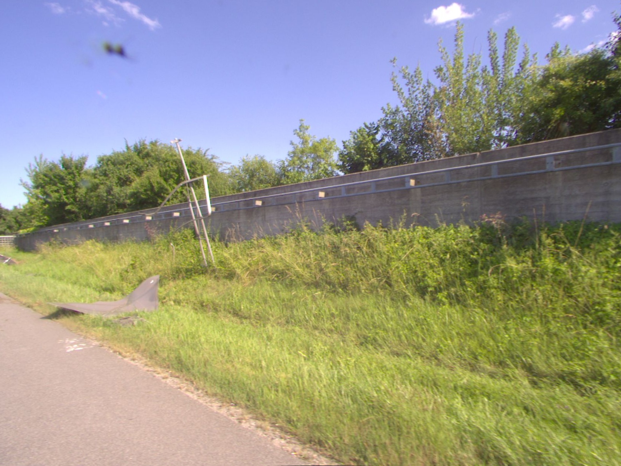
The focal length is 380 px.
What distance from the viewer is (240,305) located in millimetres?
8008

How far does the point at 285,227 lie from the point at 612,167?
23.9 feet

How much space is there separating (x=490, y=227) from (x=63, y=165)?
1211 inches

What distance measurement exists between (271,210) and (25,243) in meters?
35.0

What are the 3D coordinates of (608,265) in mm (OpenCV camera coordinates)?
(3844, 403, 4801)

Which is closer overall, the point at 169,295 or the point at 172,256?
the point at 169,295

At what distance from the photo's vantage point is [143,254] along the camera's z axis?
13762 mm

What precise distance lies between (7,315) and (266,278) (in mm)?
5360

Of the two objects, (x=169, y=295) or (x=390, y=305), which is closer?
(x=390, y=305)

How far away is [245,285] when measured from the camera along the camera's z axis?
9.04 m

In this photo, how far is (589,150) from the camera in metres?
5.50

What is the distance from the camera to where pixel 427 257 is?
672 cm

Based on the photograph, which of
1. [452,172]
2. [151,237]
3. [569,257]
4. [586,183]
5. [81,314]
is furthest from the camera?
[151,237]

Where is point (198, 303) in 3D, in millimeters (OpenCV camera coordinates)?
(-2648, 1599, 9089)

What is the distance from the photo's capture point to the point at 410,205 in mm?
7889

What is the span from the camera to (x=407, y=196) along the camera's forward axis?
26.1ft

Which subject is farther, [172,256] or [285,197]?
[172,256]

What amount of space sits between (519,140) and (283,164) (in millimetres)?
7583

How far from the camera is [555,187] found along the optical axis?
607 centimetres

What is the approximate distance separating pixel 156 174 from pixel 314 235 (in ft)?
39.7

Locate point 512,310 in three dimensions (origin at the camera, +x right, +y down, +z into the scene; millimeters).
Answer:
(2780, 1019, 5146)

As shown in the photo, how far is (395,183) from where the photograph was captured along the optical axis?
26.6 feet

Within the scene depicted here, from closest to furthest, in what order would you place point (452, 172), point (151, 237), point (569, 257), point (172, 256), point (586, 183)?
1. point (569, 257)
2. point (586, 183)
3. point (452, 172)
4. point (172, 256)
5. point (151, 237)
